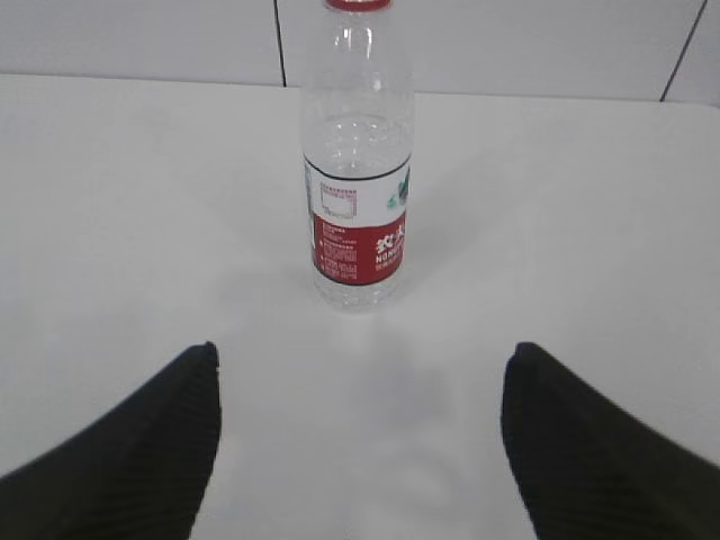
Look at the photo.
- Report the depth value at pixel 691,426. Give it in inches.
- 12.7 inches
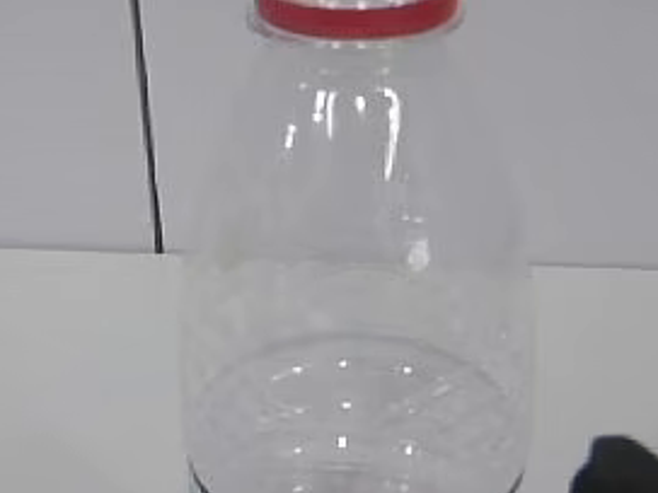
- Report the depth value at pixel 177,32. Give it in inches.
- 18.8 inches
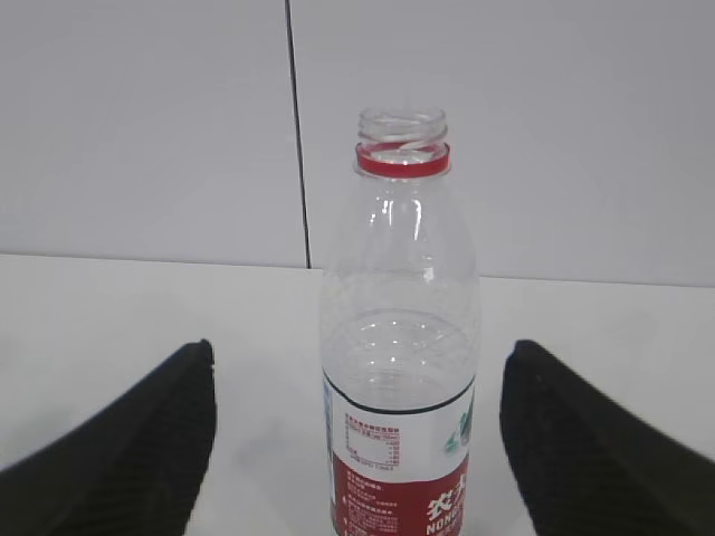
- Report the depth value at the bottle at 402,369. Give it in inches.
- 7.6 inches
